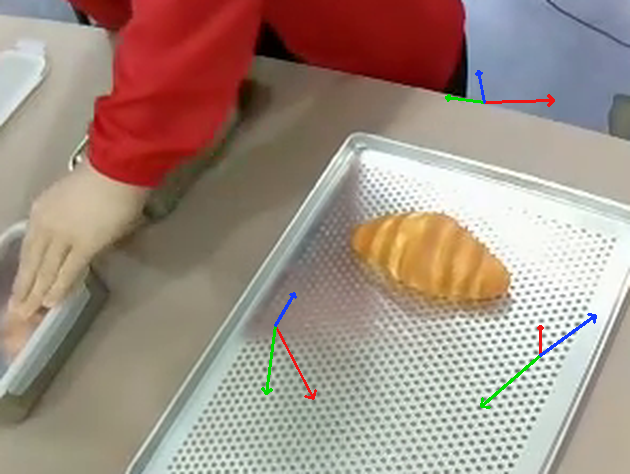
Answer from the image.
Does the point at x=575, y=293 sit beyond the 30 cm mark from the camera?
yes
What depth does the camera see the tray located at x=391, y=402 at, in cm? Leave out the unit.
60.5
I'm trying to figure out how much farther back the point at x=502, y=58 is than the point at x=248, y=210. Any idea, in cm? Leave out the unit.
128.3
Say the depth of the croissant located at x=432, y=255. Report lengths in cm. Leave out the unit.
62.4
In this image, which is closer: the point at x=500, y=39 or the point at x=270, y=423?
point at x=270, y=423
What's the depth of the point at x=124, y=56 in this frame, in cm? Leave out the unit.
58.5
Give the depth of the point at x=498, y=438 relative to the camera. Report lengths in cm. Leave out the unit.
56.4
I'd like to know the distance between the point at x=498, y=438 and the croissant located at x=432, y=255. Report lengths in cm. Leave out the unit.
15.6
